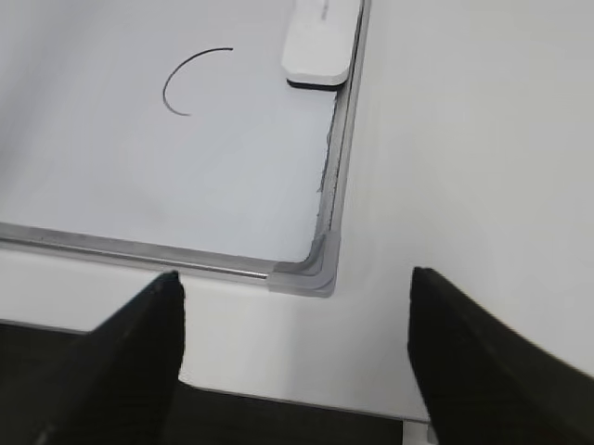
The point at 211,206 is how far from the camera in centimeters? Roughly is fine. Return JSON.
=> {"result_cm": 38}
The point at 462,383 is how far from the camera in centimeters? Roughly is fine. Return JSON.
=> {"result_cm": 9}
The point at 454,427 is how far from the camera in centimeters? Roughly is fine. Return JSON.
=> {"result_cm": 9}
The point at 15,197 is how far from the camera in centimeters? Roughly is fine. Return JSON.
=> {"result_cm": 40}
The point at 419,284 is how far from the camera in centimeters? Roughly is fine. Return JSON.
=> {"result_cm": 11}
